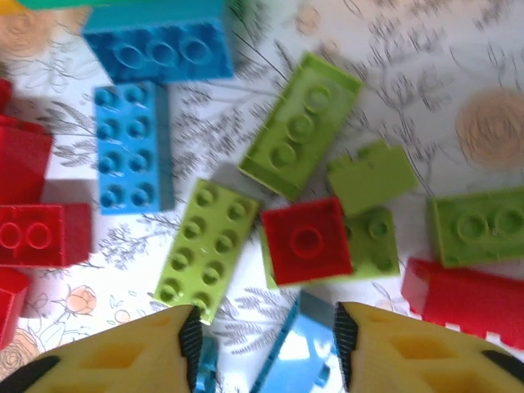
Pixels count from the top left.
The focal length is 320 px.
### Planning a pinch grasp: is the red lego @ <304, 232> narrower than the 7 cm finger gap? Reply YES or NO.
YES.

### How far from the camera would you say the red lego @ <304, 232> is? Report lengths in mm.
136

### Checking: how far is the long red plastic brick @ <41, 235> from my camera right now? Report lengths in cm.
15.9

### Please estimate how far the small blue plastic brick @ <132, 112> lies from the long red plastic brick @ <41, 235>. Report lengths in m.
0.078

